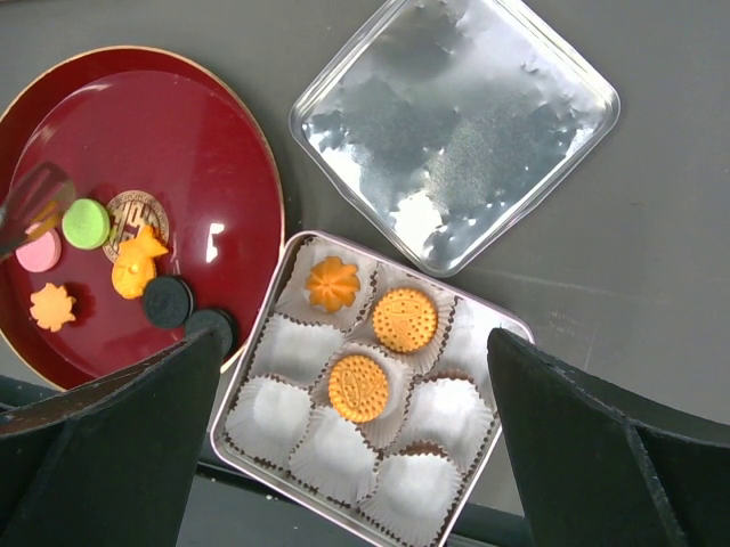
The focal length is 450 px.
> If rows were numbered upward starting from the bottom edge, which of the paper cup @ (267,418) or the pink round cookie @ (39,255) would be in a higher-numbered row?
the pink round cookie
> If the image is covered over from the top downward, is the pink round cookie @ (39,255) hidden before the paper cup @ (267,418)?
yes
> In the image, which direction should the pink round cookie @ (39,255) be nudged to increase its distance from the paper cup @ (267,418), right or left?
left
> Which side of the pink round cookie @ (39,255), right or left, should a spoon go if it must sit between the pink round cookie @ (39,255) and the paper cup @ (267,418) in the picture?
right
